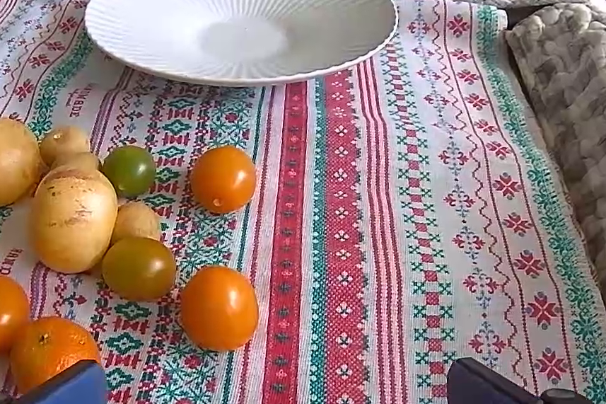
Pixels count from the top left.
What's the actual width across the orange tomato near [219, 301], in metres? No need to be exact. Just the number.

0.03

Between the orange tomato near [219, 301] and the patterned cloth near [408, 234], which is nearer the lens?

orange tomato

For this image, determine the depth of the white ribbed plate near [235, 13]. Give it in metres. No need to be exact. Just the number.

0.37

